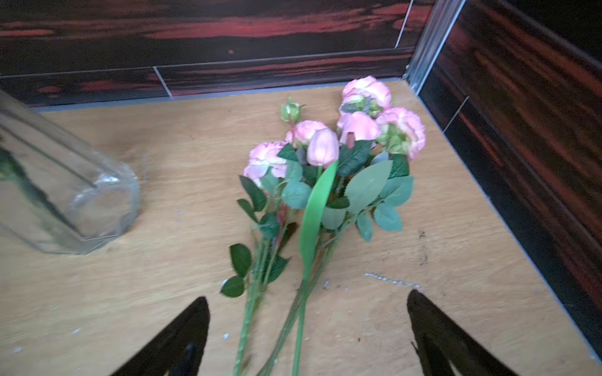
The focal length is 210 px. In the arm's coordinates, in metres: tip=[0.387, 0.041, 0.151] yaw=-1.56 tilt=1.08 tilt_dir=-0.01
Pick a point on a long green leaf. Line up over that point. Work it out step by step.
Long green leaf: at (316, 202)
Going straight down, the gripper lands at: (301, 328)
Offset right in the picture ≈ 0.012 m
Offset up in the picture ≈ 0.091 m
Picture right, in the arm's axes = (cos(yaw), sin(yaw)) = (cos(-1.56), sin(-1.56)) = (0.011, -1.000)
Picture up, in the arm's axes = (-sin(yaw), cos(yaw)) = (1.000, 0.011)
Move = offset right · picture right + offset up · picture up = 0.012 · (0.011, -1.000) + 0.091 · (1.000, 0.011) = (0.091, -0.011) m
Goal = tip + move = (0.387, 0.041) + (0.091, -0.011) = (0.478, 0.030) m
Distance to move = √(0.091² + (-0.011)²) = 0.092 m
Lined up before the move (within 0.02 m)? 0.092 ≥ 0.02, so no
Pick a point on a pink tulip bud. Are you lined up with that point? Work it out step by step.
Pink tulip bud: at (323, 150)
Going straight down, the gripper lands at: (301, 328)
Offset right in the picture ≈ 0.020 m
Offset up in the picture ≈ 0.147 m
Picture right, in the arm's axes = (cos(yaw), sin(yaw)) = (cos(-1.56), sin(-1.56)) = (0.011, -1.000)
Picture up, in the arm's axes = (-sin(yaw), cos(yaw)) = (1.000, 0.011)
Move = offset right · picture right + offset up · picture up = 0.020 · (0.011, -1.000) + 0.147 · (1.000, 0.011) = (0.147, -0.018) m
Goal = tip + move = (0.387, 0.041) + (0.147, -0.018) = (0.534, 0.023) m
Distance to move = √(0.147² + (-0.018)²) = 0.148 m
Lined up (within 0.02 m)? 0.148 ≥ 0.02, so no
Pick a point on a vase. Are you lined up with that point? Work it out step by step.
Vase: at (70, 193)
Going straight down, the gripper lands at: (301, 328)
Offset right in the picture ≈ -0.229 m
Offset up in the picture ≈ 0.096 m
Picture right, in the arm's axes = (cos(yaw), sin(yaw)) = (cos(-1.56), sin(-1.56)) = (0.011, -1.000)
Picture up, in the arm's axes = (-sin(yaw), cos(yaw)) = (1.000, 0.011)
Move = offset right · picture right + offset up · picture up = -0.229 · (0.011, -1.000) + 0.096 · (1.000, 0.011) = (0.093, 0.230) m
Goal = tip + move = (0.387, 0.041) + (0.093, 0.230) = (0.480, 0.271) m
Distance to move = √(0.093² + 0.230²) = 0.248 m
Lined up (within 0.02 m)? 0.248 ≥ 0.02, so no
